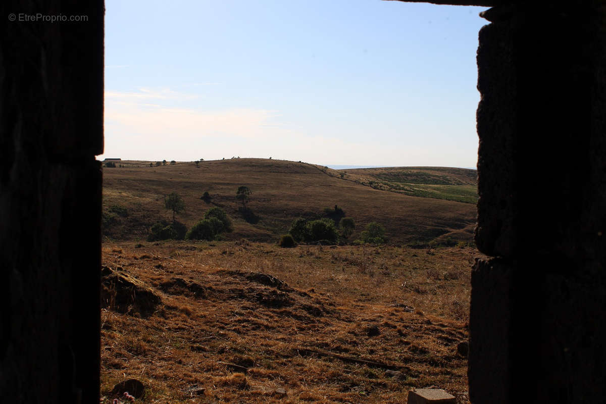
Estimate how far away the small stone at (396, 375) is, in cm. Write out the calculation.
Opposite edges: (385, 373), (405, 376)
Real size ≈ 29.7 cm
Apparent size = sqrt((405 - 385)^2 + (376 - 373)^2) = 20 px
Focal length ≈ 480 px
Distance = focal length * real size / apparent size = 480 * 29.7 / 20 = 712.8 cm
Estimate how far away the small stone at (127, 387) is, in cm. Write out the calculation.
Opposite edges: (112, 389), (145, 392)
Real size ≈ 35.0 cm
Apparent size = sqrt((145 - 112)^2 + (392 - 389)^2) = 33 px
Distance = focal length * real size / apparent size = 480 * 35.0 / 33 = 509.1 cm
